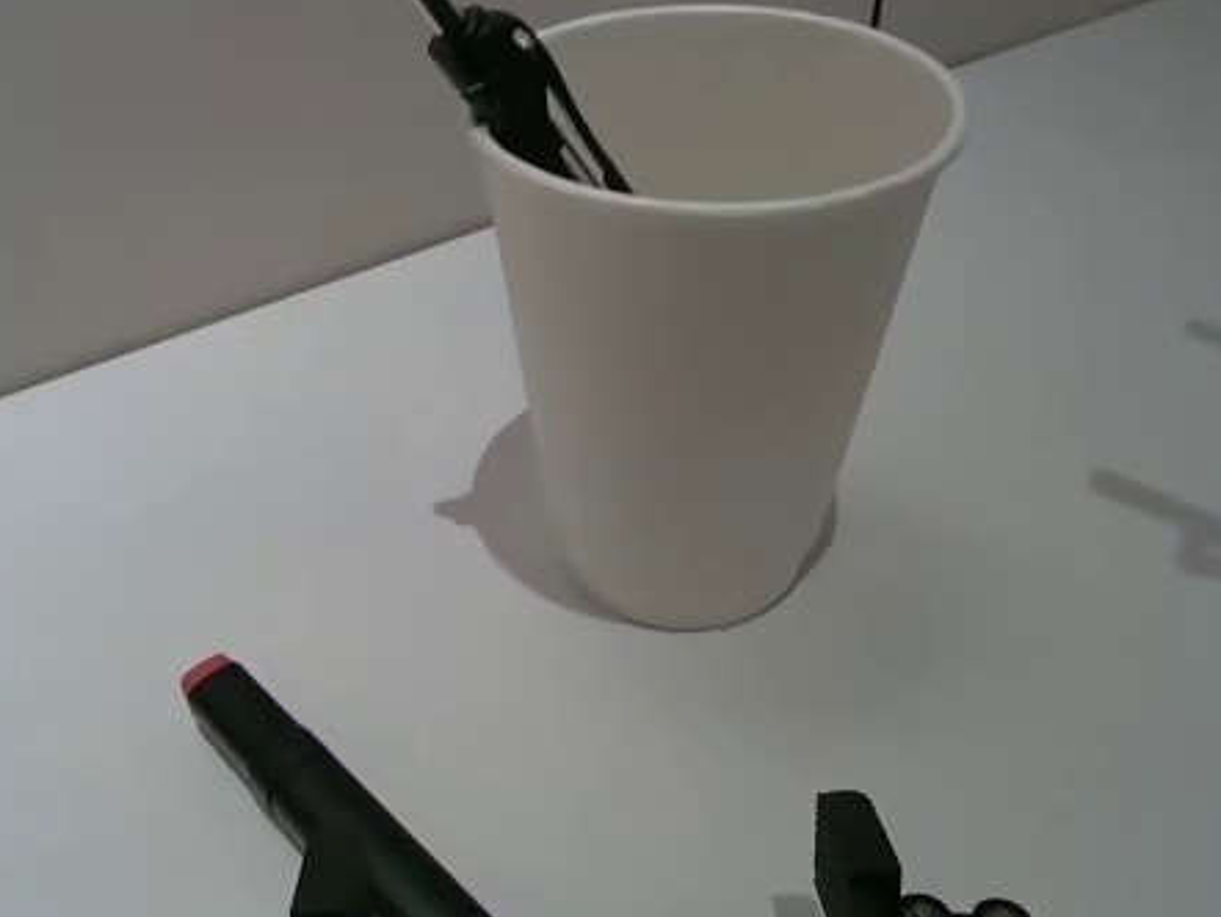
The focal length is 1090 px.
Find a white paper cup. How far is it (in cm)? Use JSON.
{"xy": [711, 365], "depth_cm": 19.5}
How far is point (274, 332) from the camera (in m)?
0.349
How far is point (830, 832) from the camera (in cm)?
16.6
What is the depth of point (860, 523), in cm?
27.6
